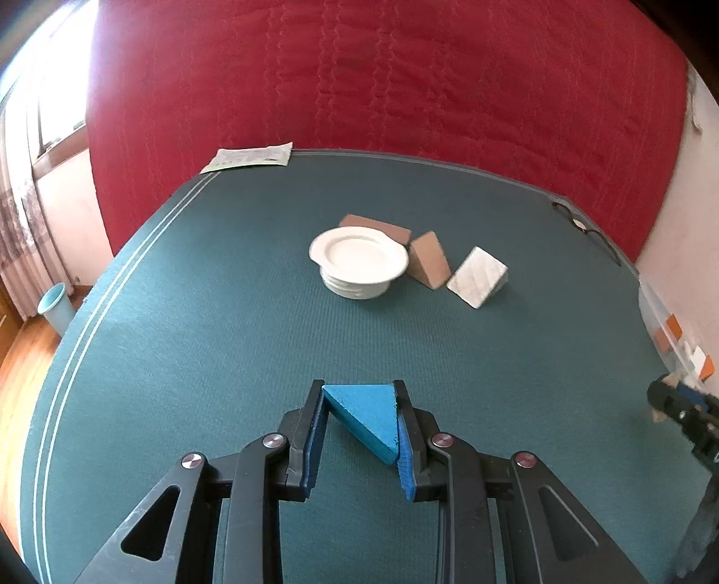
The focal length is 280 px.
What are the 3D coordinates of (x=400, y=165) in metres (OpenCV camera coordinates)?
(0.062, -0.251, 0.407)

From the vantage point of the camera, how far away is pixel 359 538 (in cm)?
9.1

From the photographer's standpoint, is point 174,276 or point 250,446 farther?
point 174,276

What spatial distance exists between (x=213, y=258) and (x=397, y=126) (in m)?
0.423

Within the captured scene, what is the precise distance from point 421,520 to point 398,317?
12.2 centimetres

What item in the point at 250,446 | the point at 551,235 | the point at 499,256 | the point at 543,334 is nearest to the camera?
the point at 250,446

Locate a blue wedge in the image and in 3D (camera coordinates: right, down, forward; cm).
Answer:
(366, 418), at (0.2, 3.6, 9.3)

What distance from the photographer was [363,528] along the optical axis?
94 millimetres

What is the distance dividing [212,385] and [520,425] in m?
0.175

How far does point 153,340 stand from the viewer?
145 mm

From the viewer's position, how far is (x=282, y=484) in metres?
0.065

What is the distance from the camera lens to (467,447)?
2.91 inches

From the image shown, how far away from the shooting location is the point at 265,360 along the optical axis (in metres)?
0.147

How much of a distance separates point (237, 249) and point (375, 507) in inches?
8.38

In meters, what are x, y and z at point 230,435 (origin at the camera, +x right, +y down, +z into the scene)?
(-0.064, 0.058, 0.116)

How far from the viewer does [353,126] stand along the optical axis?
42.4 centimetres

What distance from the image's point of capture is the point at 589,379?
0.157 meters

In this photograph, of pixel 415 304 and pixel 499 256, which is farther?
pixel 499 256
